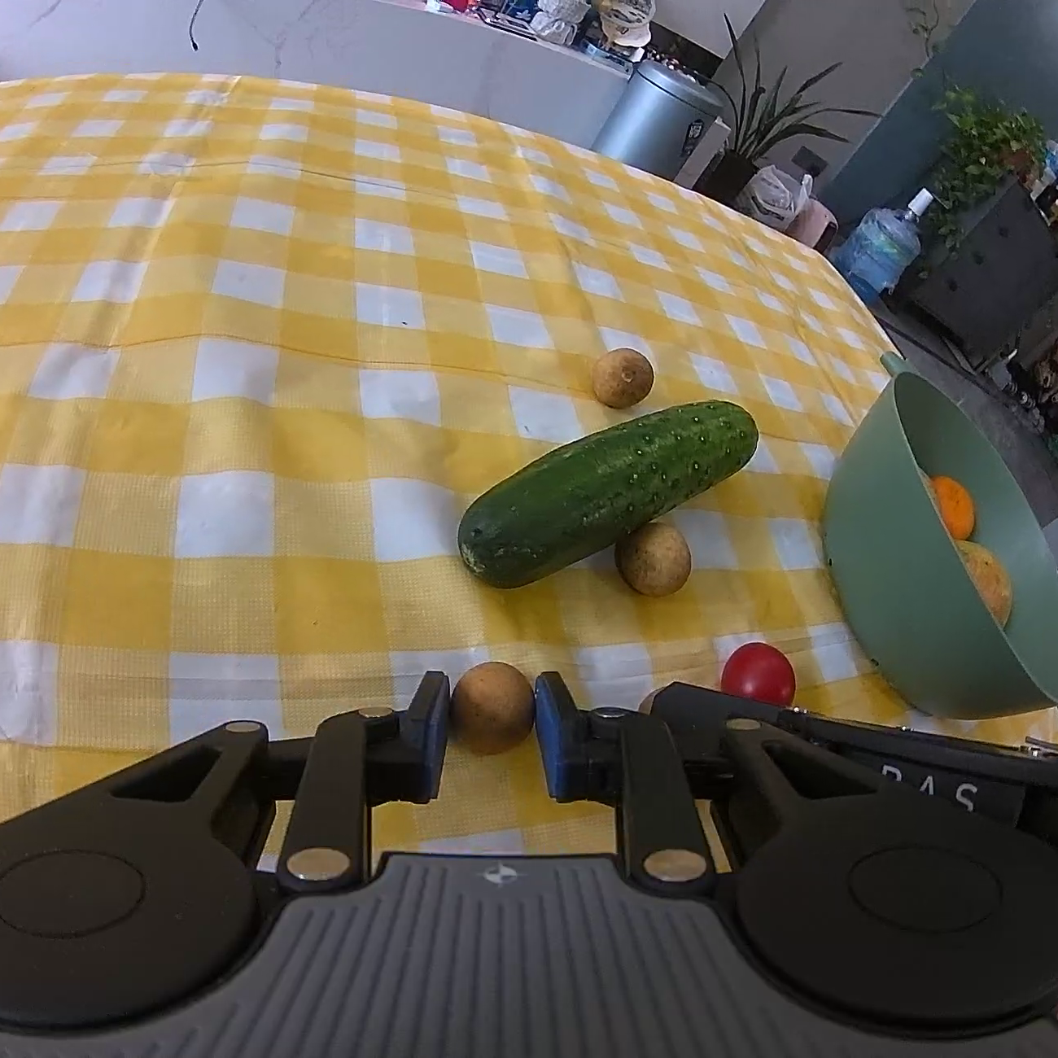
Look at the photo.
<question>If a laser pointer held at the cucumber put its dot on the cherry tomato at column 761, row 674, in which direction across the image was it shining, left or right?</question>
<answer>right</answer>
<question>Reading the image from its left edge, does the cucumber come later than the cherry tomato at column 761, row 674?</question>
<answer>no</answer>
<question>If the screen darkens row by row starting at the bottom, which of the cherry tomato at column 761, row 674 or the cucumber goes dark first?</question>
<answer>the cherry tomato</answer>
